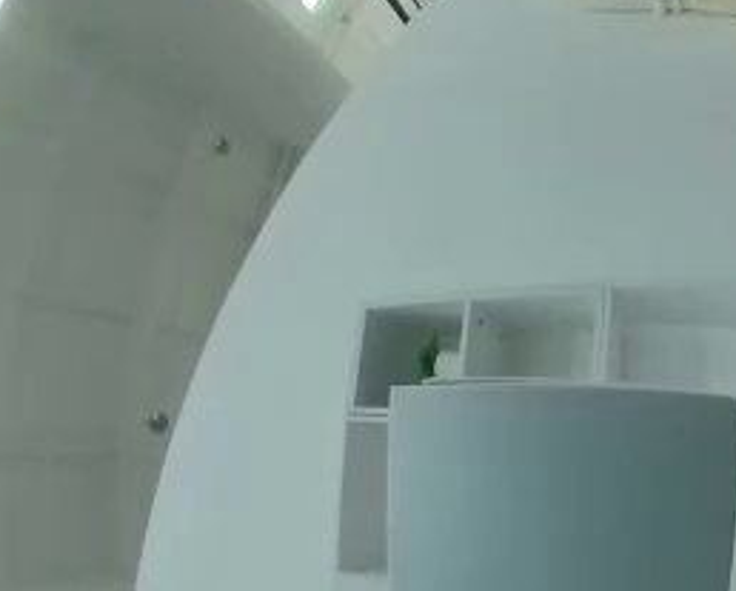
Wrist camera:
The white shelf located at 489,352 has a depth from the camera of 41.3 inches.
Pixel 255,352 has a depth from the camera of 73.3 inches.
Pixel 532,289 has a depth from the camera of 35.6 inches.
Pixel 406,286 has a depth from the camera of 57.9 inches.
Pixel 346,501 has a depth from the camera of 40.6 inches.
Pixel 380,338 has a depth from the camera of 47.1 inches.
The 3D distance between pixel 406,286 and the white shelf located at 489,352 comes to 18.9 inches.
